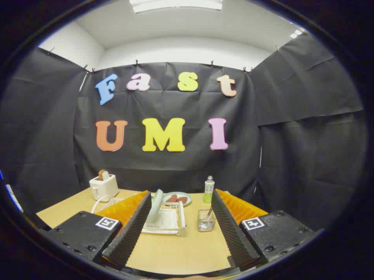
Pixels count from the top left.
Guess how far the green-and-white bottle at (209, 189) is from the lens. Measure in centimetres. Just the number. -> 71.5
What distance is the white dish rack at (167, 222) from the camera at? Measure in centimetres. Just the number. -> 45.4
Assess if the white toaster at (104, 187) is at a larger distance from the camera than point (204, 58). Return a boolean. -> false
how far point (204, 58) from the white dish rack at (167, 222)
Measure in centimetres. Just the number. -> 158.9
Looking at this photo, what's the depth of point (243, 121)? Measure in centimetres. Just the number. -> 107.3
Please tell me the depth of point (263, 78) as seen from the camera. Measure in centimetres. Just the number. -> 86.7
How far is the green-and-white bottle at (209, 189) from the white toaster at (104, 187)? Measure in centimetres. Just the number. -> 65.4
